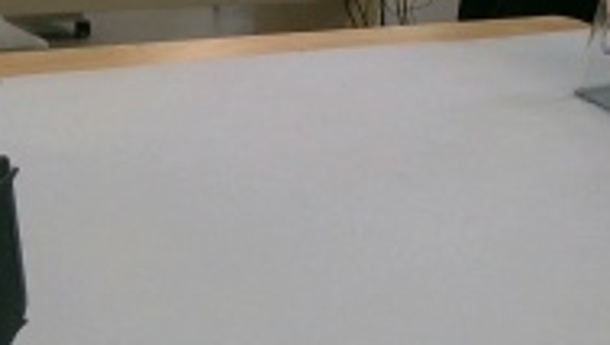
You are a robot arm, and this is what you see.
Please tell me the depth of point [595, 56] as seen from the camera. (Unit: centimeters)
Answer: 49.0 cm
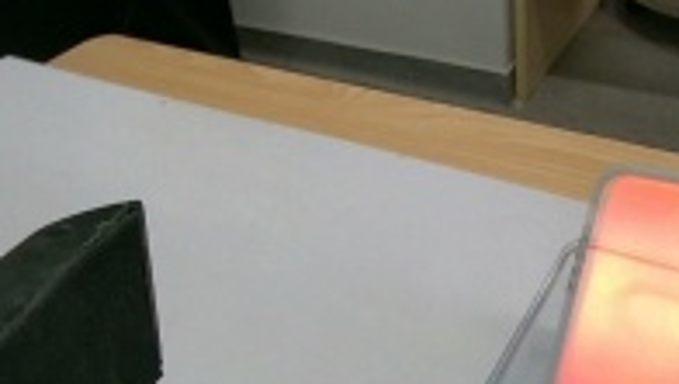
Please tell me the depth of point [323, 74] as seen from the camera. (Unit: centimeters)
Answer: 186.1 cm
